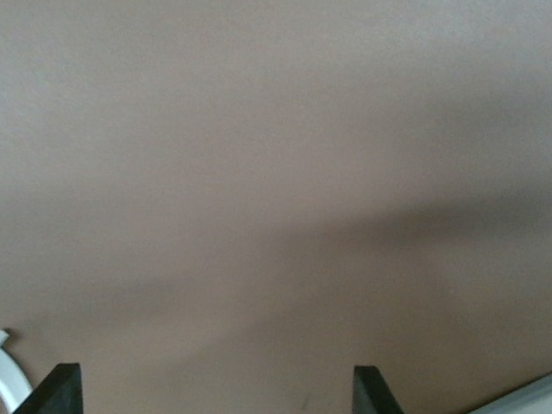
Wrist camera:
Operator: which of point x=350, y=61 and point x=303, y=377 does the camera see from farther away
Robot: point x=303, y=377
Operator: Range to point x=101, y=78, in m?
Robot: 0.336 m
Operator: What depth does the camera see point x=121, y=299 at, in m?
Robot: 0.375 m
